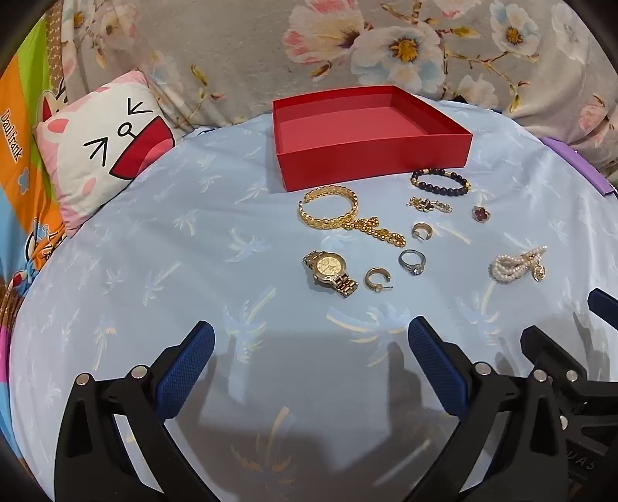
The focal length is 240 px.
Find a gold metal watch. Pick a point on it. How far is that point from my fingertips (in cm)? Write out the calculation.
Where the fingertips would meet: at (308, 312), depth ≈ 13.1 cm
Gold metal watch: at (327, 267), depth ≈ 15.7 cm
Ahead = object depth - fingertip depth = 15.7 - 13.1 = 2.6 cm
Right of the fingertips ≈ 1.2 cm
Down from the fingertips ≈ -2.4 cm
Distance = √(ahead² + right² + down²) = √(2.6² + 1.2² + (-2.4)²) = 3.7 cm
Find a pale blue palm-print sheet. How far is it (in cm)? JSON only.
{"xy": [312, 401], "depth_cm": 10.9}
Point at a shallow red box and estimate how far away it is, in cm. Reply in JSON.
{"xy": [355, 133], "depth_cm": 33.6}
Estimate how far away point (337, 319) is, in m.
0.143
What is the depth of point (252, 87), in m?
0.457
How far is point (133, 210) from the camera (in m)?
0.307
